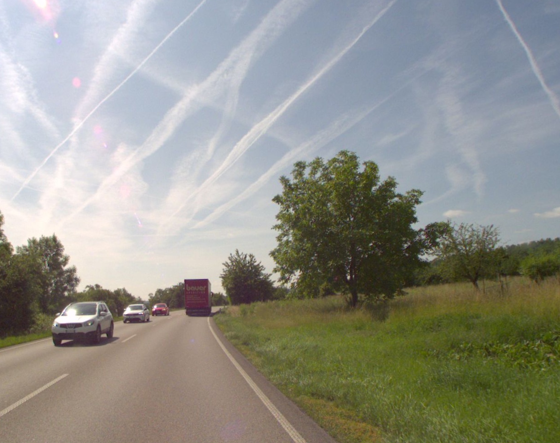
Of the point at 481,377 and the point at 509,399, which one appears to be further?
the point at 481,377

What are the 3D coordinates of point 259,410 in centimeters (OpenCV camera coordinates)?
(-26, 258, 600)

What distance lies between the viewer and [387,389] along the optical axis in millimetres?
6783

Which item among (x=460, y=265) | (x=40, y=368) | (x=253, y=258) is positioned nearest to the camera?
(x=40, y=368)

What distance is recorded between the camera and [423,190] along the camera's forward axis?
2966 centimetres

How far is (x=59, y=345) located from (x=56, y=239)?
119ft

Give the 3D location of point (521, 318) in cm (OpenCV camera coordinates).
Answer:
(643, 273, 1387)

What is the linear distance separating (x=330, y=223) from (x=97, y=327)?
18908 mm

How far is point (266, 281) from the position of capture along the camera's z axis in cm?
7073

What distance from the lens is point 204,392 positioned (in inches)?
277

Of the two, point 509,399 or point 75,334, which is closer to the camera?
point 509,399

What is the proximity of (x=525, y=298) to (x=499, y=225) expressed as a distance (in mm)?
19442

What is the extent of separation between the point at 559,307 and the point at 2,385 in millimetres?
16644

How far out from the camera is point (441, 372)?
7.04 meters

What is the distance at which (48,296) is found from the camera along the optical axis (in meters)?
43.9

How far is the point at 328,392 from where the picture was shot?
279 inches

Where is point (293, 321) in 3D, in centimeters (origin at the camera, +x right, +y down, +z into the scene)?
(72, 556, 2565)

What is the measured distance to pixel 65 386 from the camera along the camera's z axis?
723cm

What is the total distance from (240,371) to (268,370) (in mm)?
720

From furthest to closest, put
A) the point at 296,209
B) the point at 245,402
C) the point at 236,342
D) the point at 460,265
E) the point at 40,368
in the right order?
the point at 460,265, the point at 296,209, the point at 236,342, the point at 40,368, the point at 245,402

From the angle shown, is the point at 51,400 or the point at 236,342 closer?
the point at 51,400

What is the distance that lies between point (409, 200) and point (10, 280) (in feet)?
76.8

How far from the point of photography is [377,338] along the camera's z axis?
45.7 feet
